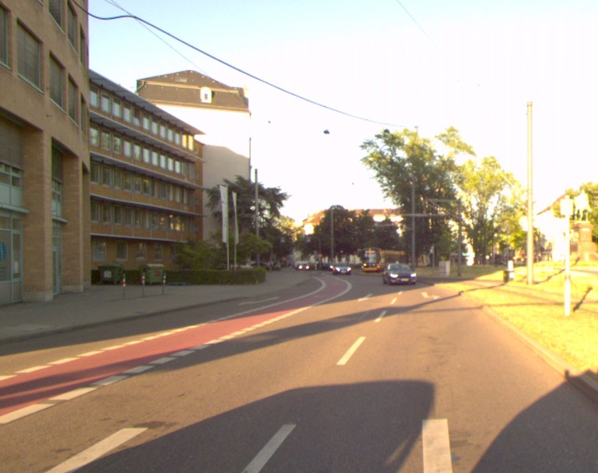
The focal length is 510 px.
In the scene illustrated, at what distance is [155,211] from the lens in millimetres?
54939

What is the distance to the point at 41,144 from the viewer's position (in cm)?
2364

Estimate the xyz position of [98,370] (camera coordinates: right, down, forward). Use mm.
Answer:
(-3128, 2276, 9604)

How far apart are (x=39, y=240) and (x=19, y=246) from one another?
66 cm

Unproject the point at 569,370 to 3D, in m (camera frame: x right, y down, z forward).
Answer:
(3.70, 1.84, 6.26)

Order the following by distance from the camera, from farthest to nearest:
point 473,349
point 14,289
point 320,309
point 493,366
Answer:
point 14,289
point 320,309
point 473,349
point 493,366

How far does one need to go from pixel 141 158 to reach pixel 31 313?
3557 centimetres

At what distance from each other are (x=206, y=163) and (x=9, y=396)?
60.6 metres

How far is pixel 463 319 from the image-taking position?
13.8m

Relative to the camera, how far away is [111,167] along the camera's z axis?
160 ft

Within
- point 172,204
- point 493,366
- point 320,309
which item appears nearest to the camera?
point 493,366

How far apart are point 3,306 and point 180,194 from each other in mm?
39267

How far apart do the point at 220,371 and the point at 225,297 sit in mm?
18181

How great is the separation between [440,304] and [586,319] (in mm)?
7088

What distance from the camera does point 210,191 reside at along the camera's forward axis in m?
60.2

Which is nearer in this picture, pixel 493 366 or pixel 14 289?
pixel 493 366

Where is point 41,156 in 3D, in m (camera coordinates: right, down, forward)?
(-9.45, -3.03, 23.62)

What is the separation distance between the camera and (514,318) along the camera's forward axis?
12.7 metres

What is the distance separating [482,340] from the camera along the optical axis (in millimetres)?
10025

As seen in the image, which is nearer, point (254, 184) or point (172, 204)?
point (172, 204)

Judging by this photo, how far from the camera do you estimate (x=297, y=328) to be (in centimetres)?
1373

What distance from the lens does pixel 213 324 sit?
1630cm

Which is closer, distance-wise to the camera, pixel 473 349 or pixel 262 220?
pixel 473 349
